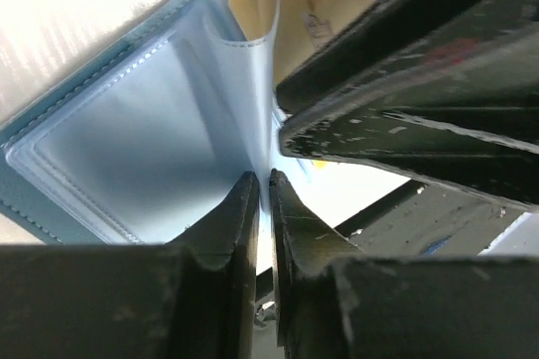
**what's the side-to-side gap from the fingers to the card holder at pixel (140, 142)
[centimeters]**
left by 3.9

